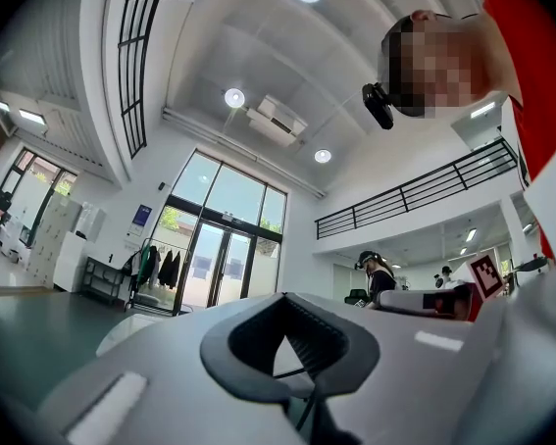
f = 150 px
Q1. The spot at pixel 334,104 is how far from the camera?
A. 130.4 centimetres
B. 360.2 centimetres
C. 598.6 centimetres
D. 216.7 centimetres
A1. B

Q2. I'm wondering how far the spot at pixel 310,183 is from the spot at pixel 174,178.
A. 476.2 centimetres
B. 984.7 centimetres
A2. A

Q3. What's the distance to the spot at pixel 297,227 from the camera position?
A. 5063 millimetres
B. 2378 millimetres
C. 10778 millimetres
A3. A

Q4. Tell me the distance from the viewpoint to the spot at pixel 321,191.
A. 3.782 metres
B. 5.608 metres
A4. B

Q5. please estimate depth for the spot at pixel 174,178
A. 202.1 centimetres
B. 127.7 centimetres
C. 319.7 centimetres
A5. C

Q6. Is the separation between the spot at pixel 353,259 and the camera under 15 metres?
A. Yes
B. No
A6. A

